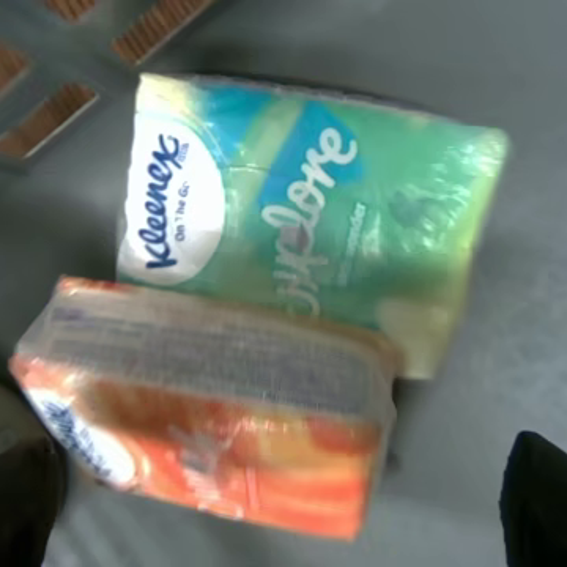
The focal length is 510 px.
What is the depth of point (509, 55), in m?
0.113
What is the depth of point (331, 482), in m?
0.097
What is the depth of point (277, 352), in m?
0.101
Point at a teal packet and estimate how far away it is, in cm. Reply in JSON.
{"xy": [311, 194], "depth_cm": 10.3}
